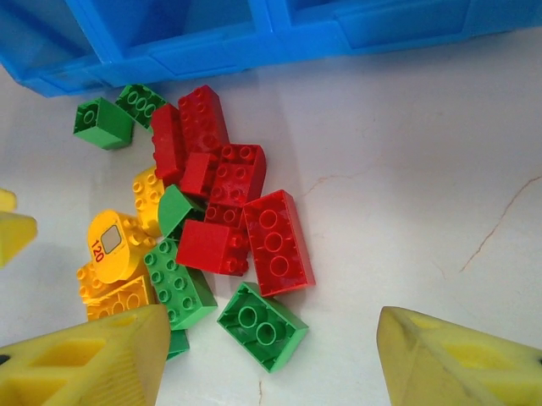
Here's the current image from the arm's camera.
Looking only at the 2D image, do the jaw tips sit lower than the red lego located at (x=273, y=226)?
Yes.
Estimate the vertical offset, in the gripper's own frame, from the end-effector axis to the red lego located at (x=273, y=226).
It's 1.5 in down.
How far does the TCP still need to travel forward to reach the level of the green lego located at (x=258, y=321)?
Approx. 3.3 in.
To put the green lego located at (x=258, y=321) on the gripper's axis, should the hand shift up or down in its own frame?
Move down.
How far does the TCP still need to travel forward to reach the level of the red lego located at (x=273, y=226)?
Approx. 4.6 in.
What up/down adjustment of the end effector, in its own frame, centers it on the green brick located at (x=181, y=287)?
It's 3.4 in down in the gripper's frame.
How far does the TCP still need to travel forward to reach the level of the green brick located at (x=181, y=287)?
Approx. 4.4 in.
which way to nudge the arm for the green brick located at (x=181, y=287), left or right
The answer is left.
